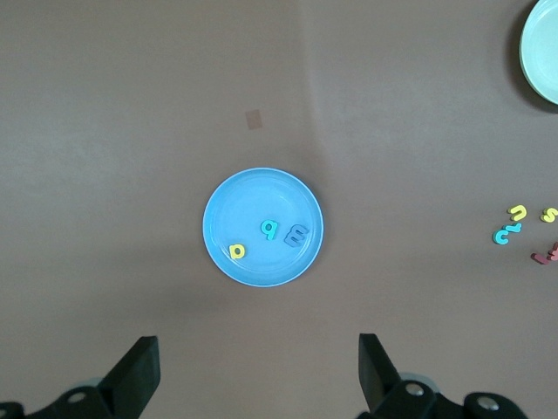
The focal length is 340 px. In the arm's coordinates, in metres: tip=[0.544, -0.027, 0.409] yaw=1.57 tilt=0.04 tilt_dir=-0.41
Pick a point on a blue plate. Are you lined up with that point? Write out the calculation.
Blue plate: pixel (262, 217)
Spot straight below the gripper: (279, 220)
Gap right in the image: about -0.029 m
Gap up in the image: about 0.005 m
Image right, in the arm's axes = (cos(yaw), sin(yaw)) = (cos(1.57), sin(1.57)) = (0.001, 1.000)
Image up, in the arm's axes = (-sin(yaw), cos(yaw)) = (-1.000, 0.001)
Move = gap right * image right + gap up * image up = -0.029 * (0.001, 1.000) + 0.005 * (-1.000, 0.001) = (-0.005, -0.029) m
Target = tip + move = (0.544, -0.027) + (-0.005, -0.029) = (0.539, -0.056) m
Distance to move = sqrt((-0.005)^2 + (-0.029)^2) = 0.029 m
Lined up (within 0.02 m)? 0.029 >= 0.02, so no
